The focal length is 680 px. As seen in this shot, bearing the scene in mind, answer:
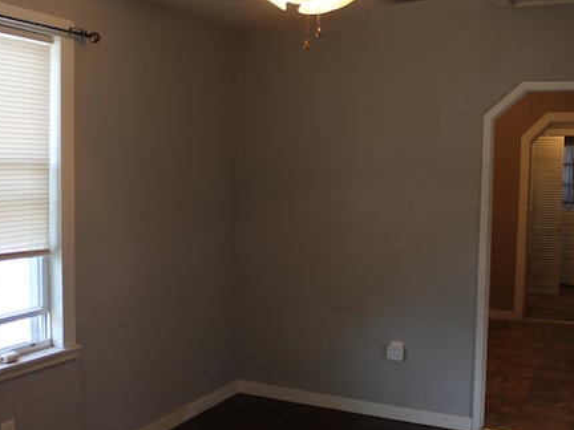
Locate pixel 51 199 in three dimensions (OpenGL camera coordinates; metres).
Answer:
(-1.08, 0.07, -3.08)

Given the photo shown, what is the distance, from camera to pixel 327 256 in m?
4.28

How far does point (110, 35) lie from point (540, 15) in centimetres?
228

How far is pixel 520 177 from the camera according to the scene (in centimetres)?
698

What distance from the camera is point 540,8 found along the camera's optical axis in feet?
12.1

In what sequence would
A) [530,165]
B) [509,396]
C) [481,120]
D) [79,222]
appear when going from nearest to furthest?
[79,222], [481,120], [509,396], [530,165]

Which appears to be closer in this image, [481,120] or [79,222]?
[79,222]

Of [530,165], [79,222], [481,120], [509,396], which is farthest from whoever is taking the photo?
[530,165]

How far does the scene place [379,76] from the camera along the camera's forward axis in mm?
4066

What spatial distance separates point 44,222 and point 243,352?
6.29 ft

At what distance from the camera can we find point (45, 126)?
3.05 metres

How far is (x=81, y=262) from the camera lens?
3.23 meters

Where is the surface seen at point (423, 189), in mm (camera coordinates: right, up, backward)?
(800, 153, -3994)

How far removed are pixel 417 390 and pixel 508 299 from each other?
3361 mm

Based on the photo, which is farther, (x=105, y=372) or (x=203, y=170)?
(x=203, y=170)

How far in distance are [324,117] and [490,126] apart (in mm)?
1003

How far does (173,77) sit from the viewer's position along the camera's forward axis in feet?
12.6

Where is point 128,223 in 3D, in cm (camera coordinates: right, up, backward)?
(-83, -5, -353)

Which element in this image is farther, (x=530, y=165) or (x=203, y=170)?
(x=530, y=165)

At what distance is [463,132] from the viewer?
12.7 ft

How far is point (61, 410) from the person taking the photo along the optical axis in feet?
10.3

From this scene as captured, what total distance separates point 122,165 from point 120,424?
4.41 ft

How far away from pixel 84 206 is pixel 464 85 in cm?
220
